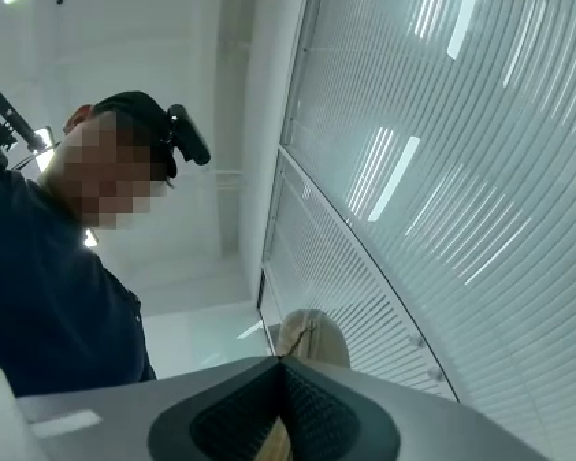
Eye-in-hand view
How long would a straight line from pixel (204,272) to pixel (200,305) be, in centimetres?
55.2 centimetres.

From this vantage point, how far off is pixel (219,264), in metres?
3.161 metres.

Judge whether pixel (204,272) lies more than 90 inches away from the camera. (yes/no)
Yes.

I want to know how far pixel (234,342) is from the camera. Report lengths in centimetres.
232.7 centimetres.

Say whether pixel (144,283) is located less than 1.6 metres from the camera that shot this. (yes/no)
No.

